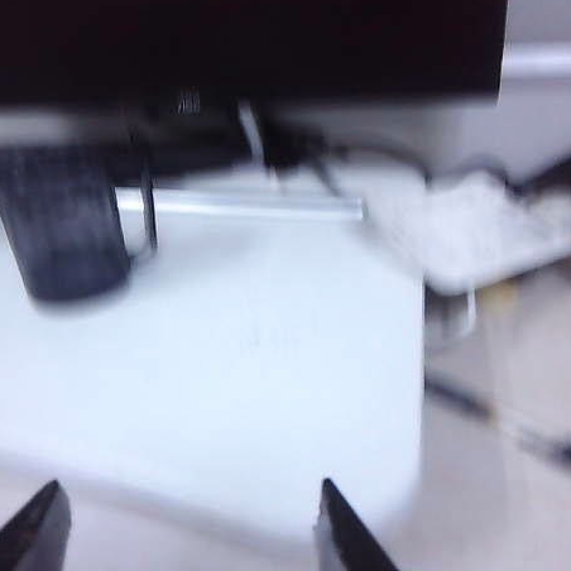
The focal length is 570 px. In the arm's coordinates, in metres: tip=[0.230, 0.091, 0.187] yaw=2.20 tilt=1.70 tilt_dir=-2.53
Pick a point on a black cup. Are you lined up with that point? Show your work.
Black cup: pixel (58, 211)
Where the gripper would land if lowered straight down: below the image
Offset right in the image: about -0.120 m
Offset up in the image: about 0.273 m
Image right, in the arm's axes = (cos(yaw), sin(yaw)) = (cos(2.20), sin(2.20)) = (-0.589, 0.808)
Image up, in the arm's axes = (-sin(yaw), cos(yaw)) = (-0.808, -0.589)
Move = offset right * image right + offset up * image up = -0.120 * (-0.589, 0.808) + 0.273 * (-0.808, -0.589) = (-0.150, -0.258) m
New position = tip + move = (0.230, 0.091) + (-0.150, -0.258) = (0.080, -0.167) m
Distance to move = sqrt((-0.150)^2 + (-0.258)^2) = 0.298 m
Lined up (within 0.02 m)? 0.298 >= 0.02, so no
